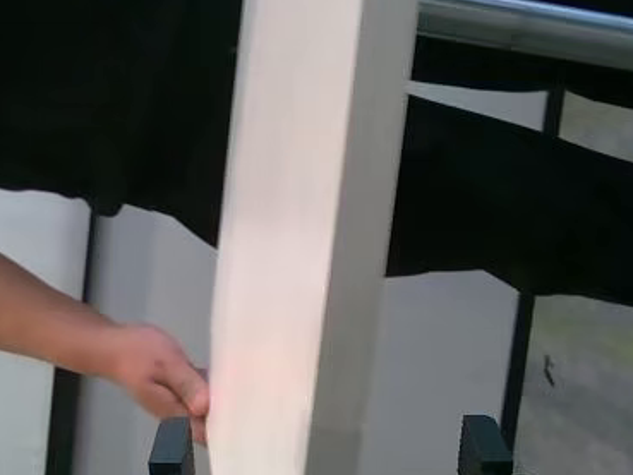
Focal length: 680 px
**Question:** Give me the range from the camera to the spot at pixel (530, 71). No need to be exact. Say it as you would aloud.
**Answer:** Seventy-six centimetres

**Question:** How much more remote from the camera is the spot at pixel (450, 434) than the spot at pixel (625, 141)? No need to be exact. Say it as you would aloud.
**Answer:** Twenty-three centimetres

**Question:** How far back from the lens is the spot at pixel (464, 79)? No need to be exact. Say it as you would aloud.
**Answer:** Seventy-seven centimetres

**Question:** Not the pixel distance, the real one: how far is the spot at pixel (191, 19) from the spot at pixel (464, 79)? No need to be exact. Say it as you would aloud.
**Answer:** Thirty-three centimetres

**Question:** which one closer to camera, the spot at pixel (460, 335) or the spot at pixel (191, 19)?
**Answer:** The spot at pixel (191, 19)

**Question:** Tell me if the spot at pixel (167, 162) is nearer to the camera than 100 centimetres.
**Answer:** Yes

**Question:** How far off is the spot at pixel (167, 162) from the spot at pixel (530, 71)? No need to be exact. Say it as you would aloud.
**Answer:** Forty-two centimetres

